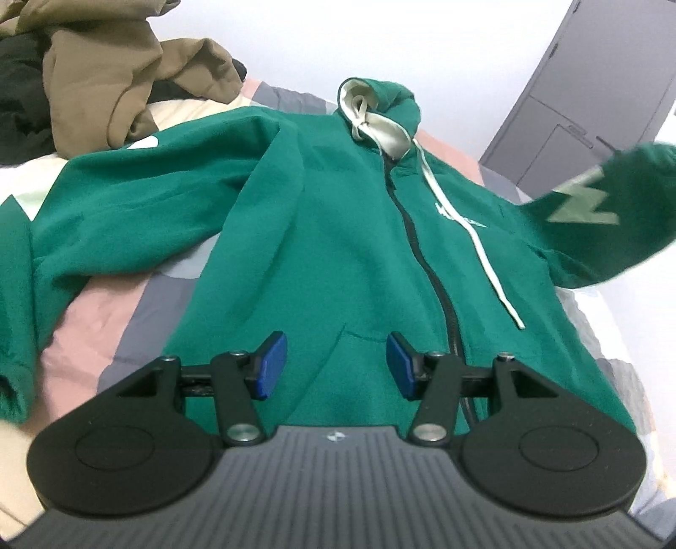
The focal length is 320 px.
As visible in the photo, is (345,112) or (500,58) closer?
(345,112)

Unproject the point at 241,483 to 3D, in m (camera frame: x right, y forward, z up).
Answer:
(-0.017, 0.045, -0.038)

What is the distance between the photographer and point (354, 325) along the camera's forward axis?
24.3 cm

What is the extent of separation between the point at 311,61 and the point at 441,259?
1507 millimetres

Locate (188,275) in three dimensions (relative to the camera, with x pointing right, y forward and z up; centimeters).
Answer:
(-13.0, 25.4, -0.5)

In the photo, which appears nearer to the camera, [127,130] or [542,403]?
[542,403]

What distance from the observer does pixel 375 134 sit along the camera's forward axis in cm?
57.4

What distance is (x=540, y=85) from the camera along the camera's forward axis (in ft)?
4.654

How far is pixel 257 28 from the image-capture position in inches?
47.59

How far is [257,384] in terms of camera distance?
0.096 metres

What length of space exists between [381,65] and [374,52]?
8.3 centimetres

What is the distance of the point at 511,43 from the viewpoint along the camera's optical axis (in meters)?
1.305

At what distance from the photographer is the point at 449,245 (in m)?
0.395

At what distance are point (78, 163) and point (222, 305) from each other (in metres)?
0.237

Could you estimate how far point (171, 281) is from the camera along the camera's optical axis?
0.242m

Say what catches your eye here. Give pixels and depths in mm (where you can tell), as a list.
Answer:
- grey door [592, 105]
- tan garment [106, 75]: 280 mm
- green hoodie [338, 237]: 304 mm
- patchwork bedspread [110, 325]: 187 mm

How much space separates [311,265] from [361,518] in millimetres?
241

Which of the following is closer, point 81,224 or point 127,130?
point 81,224
